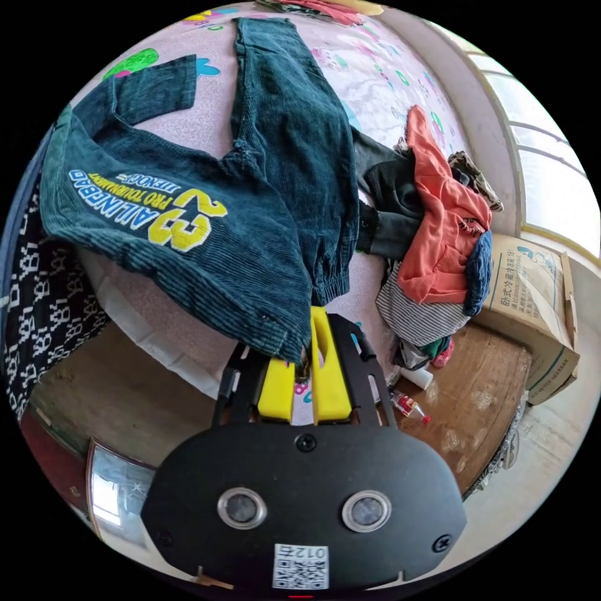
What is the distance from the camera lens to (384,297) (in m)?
0.54

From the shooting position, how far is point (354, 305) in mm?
506

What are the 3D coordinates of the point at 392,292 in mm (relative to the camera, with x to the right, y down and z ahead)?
(287, -42, 518)

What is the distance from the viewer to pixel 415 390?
0.86 meters

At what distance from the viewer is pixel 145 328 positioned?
8.97 inches

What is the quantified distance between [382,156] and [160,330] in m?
0.70

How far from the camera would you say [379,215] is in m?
0.41

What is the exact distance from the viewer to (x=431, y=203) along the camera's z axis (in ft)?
1.28

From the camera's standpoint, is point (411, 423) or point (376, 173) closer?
point (376, 173)

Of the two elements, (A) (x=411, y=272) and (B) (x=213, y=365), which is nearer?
(B) (x=213, y=365)

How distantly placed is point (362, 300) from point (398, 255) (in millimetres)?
176

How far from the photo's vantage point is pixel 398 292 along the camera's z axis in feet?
1.65

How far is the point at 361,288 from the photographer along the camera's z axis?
1.644ft

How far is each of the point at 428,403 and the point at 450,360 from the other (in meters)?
0.33

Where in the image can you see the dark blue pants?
(263, 188)

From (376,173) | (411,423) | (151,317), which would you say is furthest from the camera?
(411,423)

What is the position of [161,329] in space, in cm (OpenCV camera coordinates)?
(-24.0, 4.1, 24.4)

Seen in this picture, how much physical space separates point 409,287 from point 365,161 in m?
0.37
